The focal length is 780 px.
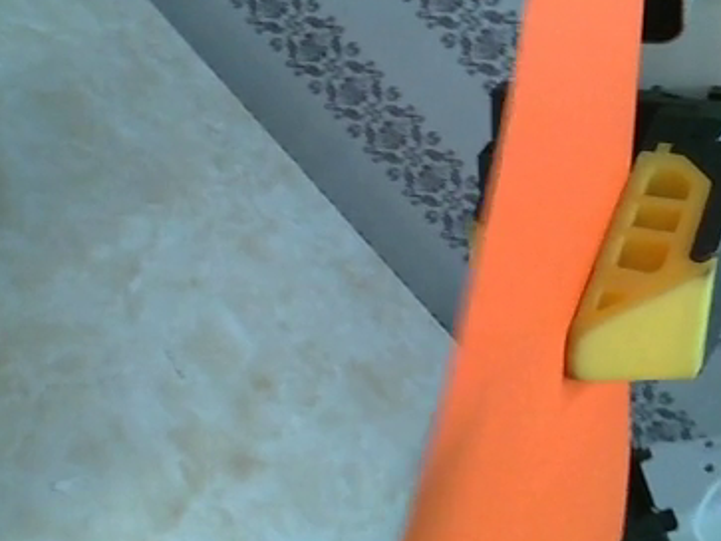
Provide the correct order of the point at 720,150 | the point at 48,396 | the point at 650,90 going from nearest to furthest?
the point at 720,150 → the point at 650,90 → the point at 48,396

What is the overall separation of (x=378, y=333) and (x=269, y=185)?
0.535ft

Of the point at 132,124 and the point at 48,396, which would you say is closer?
the point at 48,396

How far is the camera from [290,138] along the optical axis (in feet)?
2.697

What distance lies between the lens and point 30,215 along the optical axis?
46.8cm

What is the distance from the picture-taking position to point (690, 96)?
0.235 m

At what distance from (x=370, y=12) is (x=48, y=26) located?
304 millimetres

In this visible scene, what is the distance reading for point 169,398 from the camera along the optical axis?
462 millimetres

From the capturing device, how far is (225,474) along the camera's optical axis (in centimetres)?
45.9

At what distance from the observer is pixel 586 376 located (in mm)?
184

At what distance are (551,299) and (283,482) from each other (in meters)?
0.361

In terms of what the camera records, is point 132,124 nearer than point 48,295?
No

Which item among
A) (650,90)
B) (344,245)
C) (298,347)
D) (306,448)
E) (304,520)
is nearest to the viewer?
(650,90)

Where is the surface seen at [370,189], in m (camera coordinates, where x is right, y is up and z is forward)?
(0.010, 0.084, 0.817)

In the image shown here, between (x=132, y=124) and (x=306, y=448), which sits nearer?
(x=306, y=448)

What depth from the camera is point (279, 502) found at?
47.7cm

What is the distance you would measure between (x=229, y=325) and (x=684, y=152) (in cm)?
38.8

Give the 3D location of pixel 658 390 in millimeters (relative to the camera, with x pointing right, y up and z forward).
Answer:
(303, -122, 803)

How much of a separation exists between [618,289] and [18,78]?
0.485 m

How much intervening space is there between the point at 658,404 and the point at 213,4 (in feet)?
2.020

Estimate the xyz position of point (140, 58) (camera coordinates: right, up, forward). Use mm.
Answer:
(-192, 184, 671)

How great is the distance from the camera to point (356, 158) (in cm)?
80.9

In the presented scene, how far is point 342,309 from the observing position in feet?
2.182
